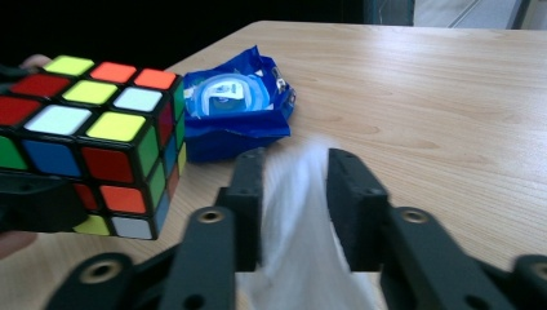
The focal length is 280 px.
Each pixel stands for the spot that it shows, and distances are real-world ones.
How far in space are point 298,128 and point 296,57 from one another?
187 mm

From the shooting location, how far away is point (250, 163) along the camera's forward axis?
0.315 feet

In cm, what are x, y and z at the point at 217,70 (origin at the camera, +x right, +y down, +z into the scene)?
(-7.7, -11.7, 39.0)

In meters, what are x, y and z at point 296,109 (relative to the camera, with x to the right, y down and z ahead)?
(0.027, -0.052, 0.321)

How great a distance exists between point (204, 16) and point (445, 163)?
3.660 ft

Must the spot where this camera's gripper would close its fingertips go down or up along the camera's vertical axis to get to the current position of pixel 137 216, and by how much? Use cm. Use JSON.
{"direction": "down", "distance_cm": 1.8}

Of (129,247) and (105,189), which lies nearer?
(105,189)

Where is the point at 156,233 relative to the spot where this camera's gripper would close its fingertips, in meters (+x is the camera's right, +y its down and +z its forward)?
(-0.059, 0.028, 0.010)

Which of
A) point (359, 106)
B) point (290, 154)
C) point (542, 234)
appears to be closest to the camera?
point (542, 234)

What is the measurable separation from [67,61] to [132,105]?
0.047m

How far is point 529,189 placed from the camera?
18.4 centimetres

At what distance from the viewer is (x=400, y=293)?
6.4 centimetres

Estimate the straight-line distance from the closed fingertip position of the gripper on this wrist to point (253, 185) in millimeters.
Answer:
34

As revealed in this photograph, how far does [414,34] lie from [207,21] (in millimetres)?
921

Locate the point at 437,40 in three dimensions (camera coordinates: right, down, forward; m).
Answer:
(0.220, -0.152, 0.370)

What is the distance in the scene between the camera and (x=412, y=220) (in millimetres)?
69

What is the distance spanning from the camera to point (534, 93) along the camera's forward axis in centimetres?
25.1

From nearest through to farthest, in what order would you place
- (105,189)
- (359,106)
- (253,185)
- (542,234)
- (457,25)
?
(253,185) < (105,189) < (542,234) < (359,106) < (457,25)

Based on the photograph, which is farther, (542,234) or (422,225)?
(542,234)

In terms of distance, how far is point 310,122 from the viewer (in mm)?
296

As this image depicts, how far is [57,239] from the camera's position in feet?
0.817

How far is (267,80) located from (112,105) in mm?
249

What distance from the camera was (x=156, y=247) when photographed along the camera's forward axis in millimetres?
217

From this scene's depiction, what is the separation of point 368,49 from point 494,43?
5.72 inches

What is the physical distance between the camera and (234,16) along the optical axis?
4.006 feet

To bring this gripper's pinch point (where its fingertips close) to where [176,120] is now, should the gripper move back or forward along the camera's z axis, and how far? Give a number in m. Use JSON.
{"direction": "forward", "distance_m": 0.020}

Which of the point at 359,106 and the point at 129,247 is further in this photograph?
the point at 359,106
